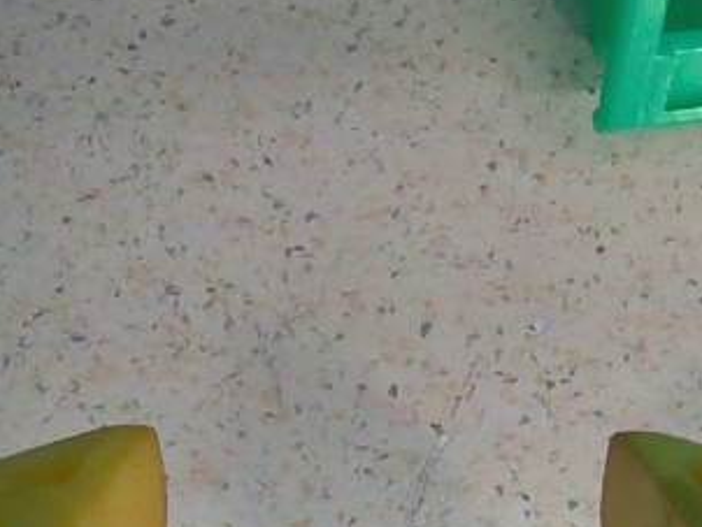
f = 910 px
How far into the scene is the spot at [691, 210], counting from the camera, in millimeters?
256 mm.
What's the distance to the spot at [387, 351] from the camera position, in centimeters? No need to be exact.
25 cm.
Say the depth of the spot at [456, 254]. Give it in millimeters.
255 mm.
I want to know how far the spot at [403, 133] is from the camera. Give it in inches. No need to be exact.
10 in.
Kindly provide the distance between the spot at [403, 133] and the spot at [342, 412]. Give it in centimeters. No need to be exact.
8 cm.
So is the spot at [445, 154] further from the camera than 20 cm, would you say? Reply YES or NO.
YES.
